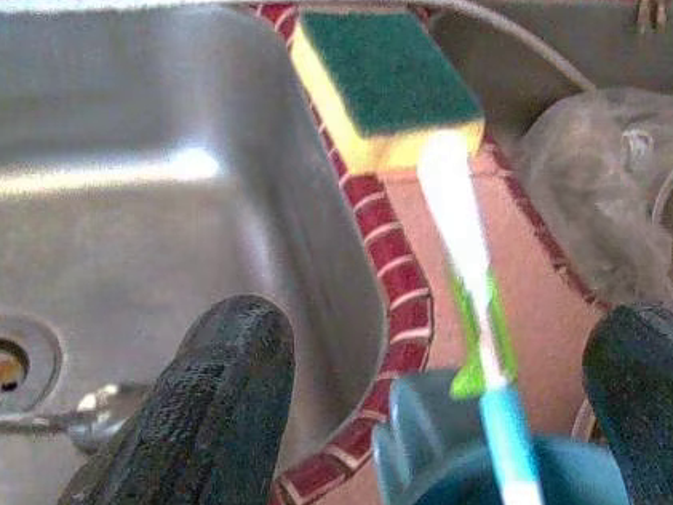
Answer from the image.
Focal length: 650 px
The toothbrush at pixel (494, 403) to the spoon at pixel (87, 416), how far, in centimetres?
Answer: 30.6 cm
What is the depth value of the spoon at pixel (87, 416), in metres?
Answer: Approximately 0.365 m.
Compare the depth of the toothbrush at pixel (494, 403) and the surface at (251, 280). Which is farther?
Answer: The surface at (251, 280), it's more distant.
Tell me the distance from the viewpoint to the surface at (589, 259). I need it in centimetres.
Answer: Somewhere near 47.1 cm.
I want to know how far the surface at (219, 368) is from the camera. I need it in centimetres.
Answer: It's 8.0 cm away.
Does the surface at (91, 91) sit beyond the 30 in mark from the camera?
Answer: No.
